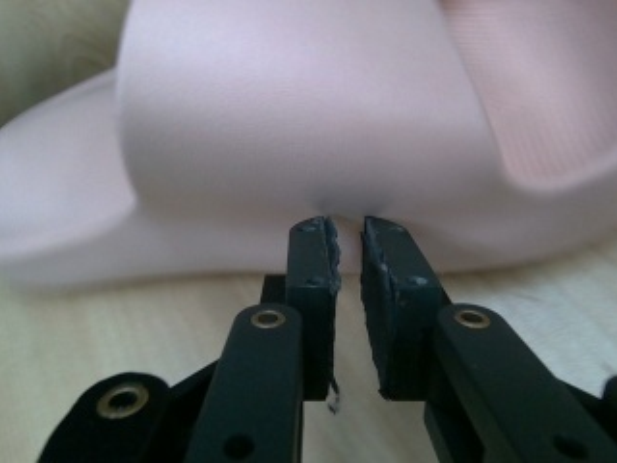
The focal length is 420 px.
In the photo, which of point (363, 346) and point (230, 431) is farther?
point (363, 346)

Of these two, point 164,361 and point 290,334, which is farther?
point 164,361

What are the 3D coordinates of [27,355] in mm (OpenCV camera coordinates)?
(-112, 50, 167)

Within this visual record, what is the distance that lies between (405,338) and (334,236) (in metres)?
0.03

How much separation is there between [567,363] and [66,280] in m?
0.18

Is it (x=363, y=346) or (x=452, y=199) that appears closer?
(x=452, y=199)

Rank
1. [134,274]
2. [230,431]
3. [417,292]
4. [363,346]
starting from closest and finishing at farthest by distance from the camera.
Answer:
[230,431], [417,292], [363,346], [134,274]

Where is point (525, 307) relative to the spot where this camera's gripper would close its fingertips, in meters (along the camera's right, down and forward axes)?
(0.052, 0.015, 0.005)

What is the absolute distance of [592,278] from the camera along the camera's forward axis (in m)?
0.12

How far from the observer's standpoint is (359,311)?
130mm

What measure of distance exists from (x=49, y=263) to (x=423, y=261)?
0.501 ft

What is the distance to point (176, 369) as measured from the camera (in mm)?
144

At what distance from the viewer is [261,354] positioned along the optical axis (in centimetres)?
6.2

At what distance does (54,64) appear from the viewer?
0.819ft

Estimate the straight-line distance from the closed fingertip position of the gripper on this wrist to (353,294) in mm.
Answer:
23

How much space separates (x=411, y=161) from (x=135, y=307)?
116 millimetres

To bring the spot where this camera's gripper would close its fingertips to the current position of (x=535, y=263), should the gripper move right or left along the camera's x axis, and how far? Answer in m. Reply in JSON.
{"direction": "right", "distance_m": 0.053}

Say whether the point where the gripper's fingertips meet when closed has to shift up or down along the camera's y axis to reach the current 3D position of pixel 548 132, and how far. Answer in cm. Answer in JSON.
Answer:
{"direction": "up", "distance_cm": 3.2}

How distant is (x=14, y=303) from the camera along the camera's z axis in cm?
18.1

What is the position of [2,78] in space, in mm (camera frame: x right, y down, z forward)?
(-192, -97, 263)

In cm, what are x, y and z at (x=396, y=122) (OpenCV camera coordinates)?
(2.2, -2.7, 10.5)

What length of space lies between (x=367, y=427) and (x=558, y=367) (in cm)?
5.4

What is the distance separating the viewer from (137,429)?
0.172 ft

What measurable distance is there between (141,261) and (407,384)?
11.4cm

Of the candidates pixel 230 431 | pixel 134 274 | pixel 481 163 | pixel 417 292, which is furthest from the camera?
pixel 134 274

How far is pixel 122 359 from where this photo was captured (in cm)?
15.2

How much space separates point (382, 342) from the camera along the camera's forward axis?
0.08m
